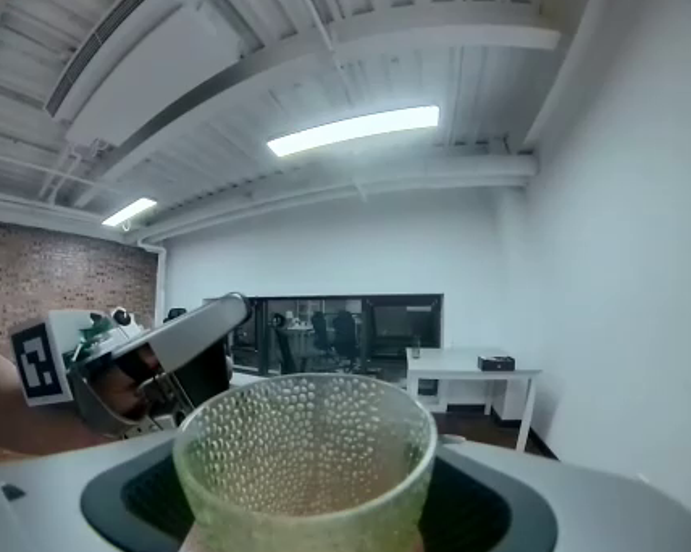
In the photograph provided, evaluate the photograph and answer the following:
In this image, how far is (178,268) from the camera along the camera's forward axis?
3.057 m

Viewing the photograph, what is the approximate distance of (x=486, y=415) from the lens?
1.831m

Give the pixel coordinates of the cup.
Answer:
[309, 494]

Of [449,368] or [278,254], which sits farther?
[278,254]

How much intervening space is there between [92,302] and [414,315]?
3.962 meters

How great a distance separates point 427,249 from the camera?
2.225 metres

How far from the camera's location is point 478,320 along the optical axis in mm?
2019

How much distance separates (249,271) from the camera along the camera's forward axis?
2.736m

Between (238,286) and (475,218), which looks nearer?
(475,218)

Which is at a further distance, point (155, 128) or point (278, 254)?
point (278, 254)

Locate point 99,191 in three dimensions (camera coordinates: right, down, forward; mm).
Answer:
(-2341, -946, 1669)

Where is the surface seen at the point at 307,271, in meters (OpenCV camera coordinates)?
(-0.392, -0.047, 2.540)

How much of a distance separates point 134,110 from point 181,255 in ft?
7.980

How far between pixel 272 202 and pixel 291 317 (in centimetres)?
133.3

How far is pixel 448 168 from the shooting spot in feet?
5.475

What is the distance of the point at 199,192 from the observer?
262.4 cm

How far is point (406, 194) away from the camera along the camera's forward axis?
2329mm

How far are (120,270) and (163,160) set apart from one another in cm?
187.4
